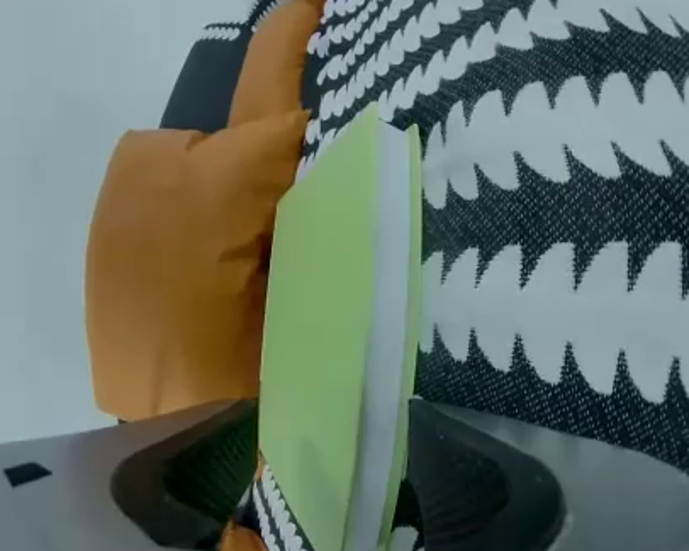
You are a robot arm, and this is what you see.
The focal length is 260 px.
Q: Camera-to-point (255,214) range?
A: 0.277 m
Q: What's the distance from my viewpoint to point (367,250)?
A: 0.114 m
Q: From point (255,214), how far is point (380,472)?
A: 0.265 m
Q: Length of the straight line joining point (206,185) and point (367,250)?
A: 0.254 m
